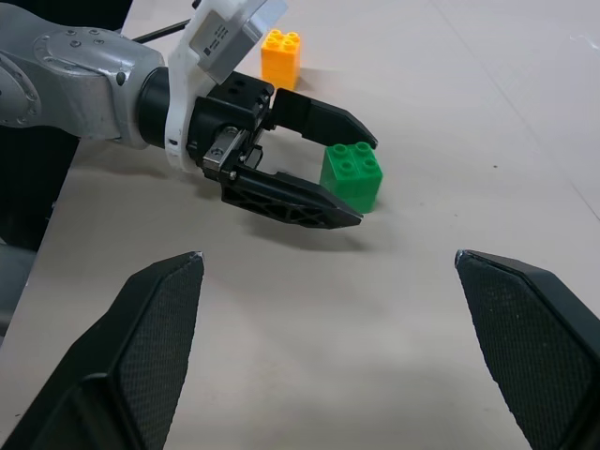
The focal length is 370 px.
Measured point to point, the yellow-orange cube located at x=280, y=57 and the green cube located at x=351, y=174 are 0.147m apart.
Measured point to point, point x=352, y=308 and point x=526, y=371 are 0.136m apart.
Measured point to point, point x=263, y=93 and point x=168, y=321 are 0.179m apart.
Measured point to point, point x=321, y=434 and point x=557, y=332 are 0.135m apart.
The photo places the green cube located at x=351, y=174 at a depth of 0.224m.
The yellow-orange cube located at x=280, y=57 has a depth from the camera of 0.310m.
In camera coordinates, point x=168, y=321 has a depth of 0.075m.
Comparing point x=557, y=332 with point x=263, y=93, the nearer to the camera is point x=557, y=332.
